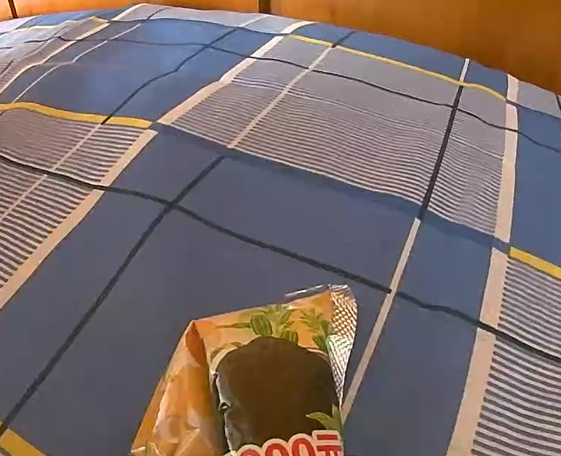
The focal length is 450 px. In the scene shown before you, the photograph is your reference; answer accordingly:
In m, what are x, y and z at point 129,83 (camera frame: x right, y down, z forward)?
(-0.094, -0.098, 0.268)

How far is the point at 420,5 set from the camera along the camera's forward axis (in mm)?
344

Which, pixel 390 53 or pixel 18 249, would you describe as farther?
pixel 390 53

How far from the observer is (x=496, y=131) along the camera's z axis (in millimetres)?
244

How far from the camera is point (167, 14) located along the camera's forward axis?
1.207ft

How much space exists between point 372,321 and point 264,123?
127mm

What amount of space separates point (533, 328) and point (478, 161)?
0.103 metres

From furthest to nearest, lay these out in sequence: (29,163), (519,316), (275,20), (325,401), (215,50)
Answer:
(275,20), (215,50), (29,163), (519,316), (325,401)

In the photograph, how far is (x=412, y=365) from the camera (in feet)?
0.440

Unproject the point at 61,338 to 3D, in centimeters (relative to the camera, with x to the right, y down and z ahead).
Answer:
(-7.5, 3.4, 13.6)

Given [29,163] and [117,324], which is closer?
[117,324]

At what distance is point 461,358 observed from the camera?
136 mm

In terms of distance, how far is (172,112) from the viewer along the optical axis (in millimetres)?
239

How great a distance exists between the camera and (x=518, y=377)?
131mm

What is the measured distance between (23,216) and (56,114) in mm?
94

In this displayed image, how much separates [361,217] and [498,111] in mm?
155

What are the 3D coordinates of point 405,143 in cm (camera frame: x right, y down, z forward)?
(6.3, -4.6, 22.4)

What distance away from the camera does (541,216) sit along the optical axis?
0.192 meters

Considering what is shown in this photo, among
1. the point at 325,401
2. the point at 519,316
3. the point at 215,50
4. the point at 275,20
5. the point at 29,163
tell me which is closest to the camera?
the point at 325,401

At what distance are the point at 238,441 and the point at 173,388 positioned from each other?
2.4 centimetres

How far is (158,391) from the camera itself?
0.105 metres

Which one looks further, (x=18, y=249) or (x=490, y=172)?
(x=490, y=172)
